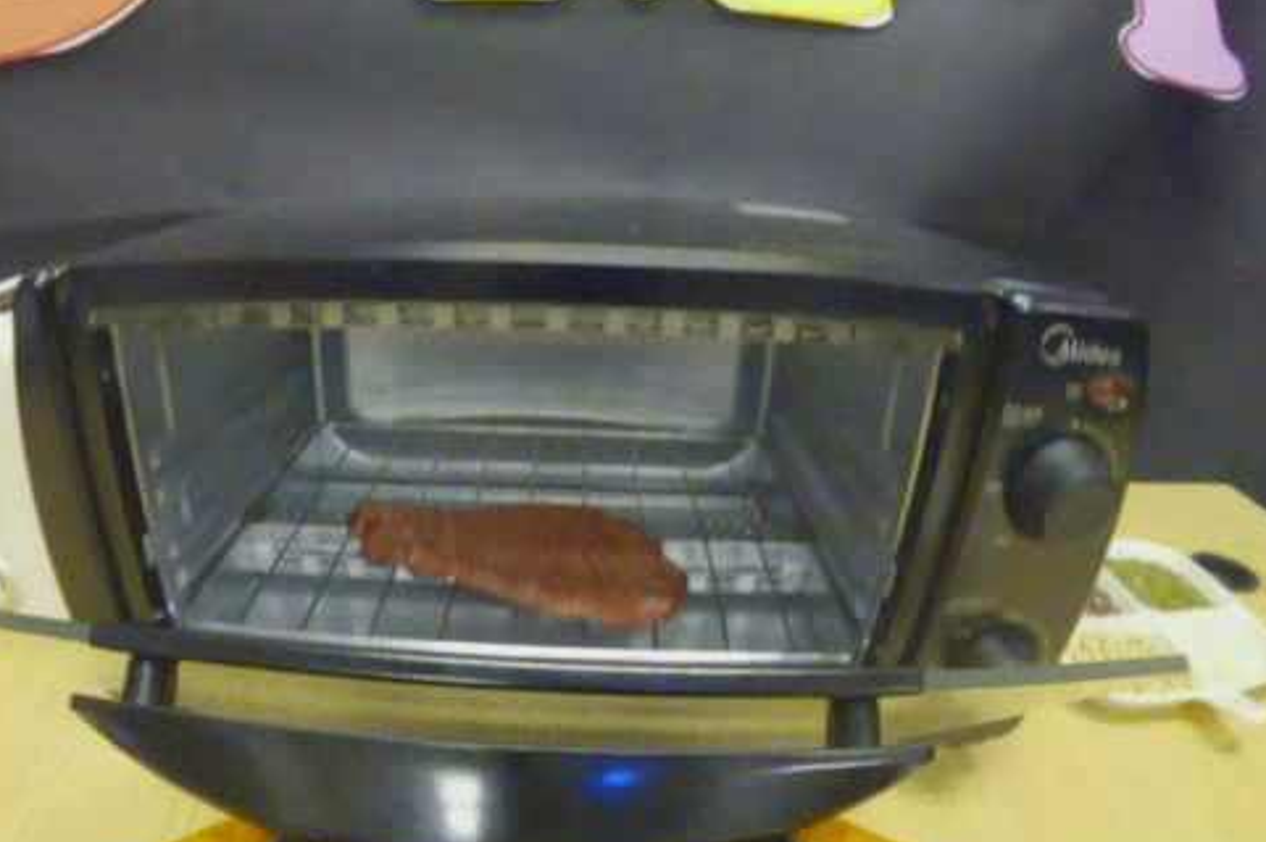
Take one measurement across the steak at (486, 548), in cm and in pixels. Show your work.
True size ≈ 13.2 cm
Edge pixels: (347, 525), (685, 582)
Size in the image = √((685 − 347)² + (582 − 525)²) = 343 px
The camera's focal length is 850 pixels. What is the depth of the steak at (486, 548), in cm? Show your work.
Distance = focal length × true size / size in the image = 850 × 13.2 / 343 = 32.7 cm
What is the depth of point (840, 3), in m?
0.500
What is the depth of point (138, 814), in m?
0.256
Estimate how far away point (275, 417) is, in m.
0.387
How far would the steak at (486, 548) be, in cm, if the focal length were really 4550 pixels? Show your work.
Distance = focal length × true size / size in the image = 4550 × 13.2 / 343 = 175.1 cm
